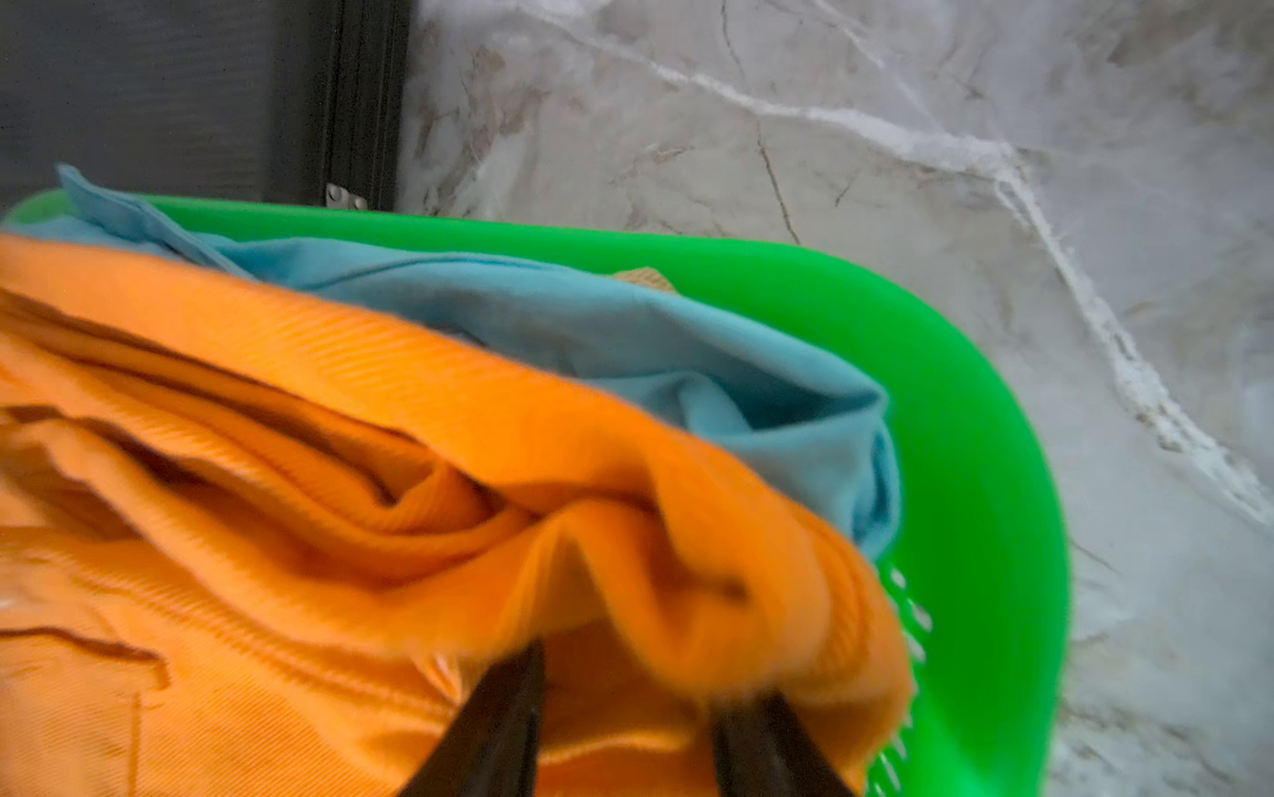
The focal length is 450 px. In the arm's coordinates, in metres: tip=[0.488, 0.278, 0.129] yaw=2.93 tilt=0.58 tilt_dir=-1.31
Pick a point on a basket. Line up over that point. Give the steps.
Basket: at (966, 748)
Spot straight below the gripper: (700, 531)
Offset right in the picture ≈ 0.069 m
Offset up in the picture ≈ -0.019 m
Picture right, in the arm's axes = (cos(yaw), sin(yaw)) = (cos(2.93), sin(2.93)) = (-0.978, 0.210)
Picture up, in the arm's axes = (-sin(yaw), cos(yaw)) = (-0.210, -0.978)
Move = offset right × picture right + offset up × picture up = 0.069 × (-0.978, 0.210) + (-0.019) × (-0.210, -0.978) = (-0.063, 0.033) m
Goal = tip + move = (0.488, 0.278) + (-0.063, 0.033) = (0.425, 0.311) m
Length of the move = √((-0.063)² + 0.033²) = 0.071 m
Lined up before moving (within 0.02 m)? 0.071 ≥ 0.02, so no
